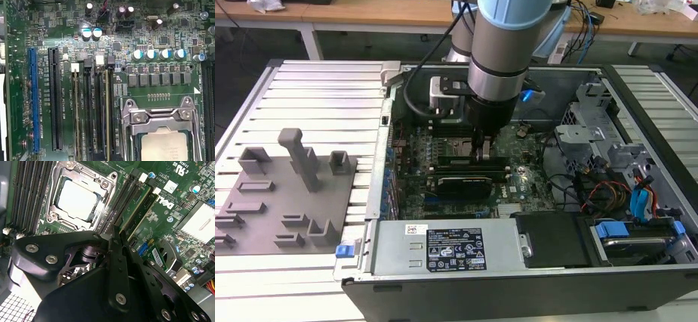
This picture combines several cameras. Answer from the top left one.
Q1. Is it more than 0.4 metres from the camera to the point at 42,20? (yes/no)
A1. No.

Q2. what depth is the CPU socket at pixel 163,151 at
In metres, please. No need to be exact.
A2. 0.20

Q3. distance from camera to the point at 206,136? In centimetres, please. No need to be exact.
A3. 21

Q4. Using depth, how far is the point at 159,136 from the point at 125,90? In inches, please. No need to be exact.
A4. 2

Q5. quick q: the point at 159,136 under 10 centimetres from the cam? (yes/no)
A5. No.

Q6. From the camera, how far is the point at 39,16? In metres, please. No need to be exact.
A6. 0.19

